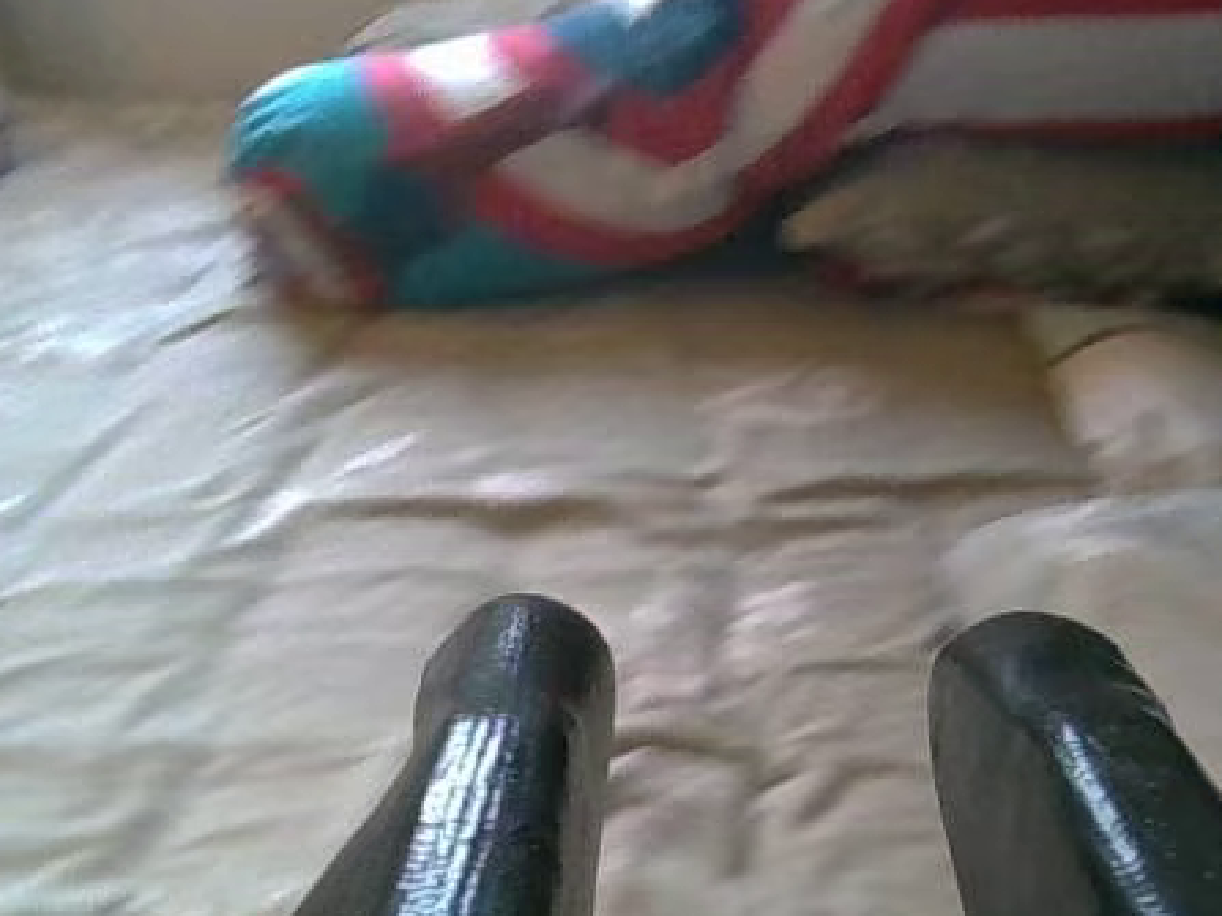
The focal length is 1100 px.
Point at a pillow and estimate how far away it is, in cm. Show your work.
Pixel: (933, 214)
Edge pixels: (1036, 290), (1042, 145)
Apparent size = √((1042 - 1036)² + (290 - 145)²) = 145 px
True size ≈ 11.4 cm
Distance = focal length × true size / apparent size = 1100 × 11.4 / 145 = 86.5 cm
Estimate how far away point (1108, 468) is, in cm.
75.7
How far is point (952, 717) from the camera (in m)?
0.102
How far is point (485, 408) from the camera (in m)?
0.820
